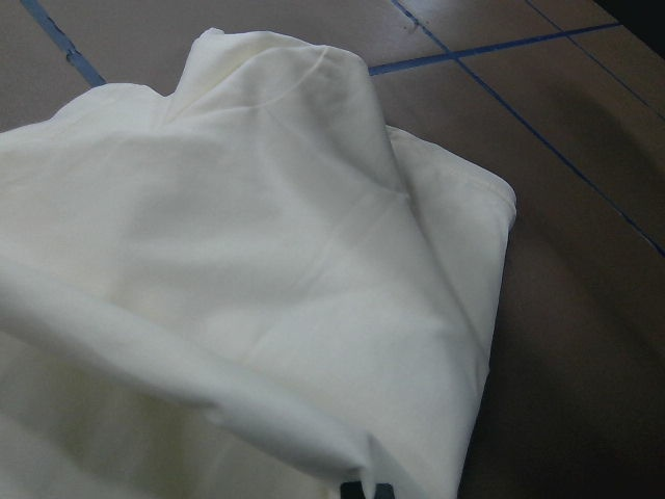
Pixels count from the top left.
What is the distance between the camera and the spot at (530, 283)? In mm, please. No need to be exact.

351

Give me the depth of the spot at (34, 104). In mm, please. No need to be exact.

253

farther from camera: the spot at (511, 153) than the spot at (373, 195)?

yes

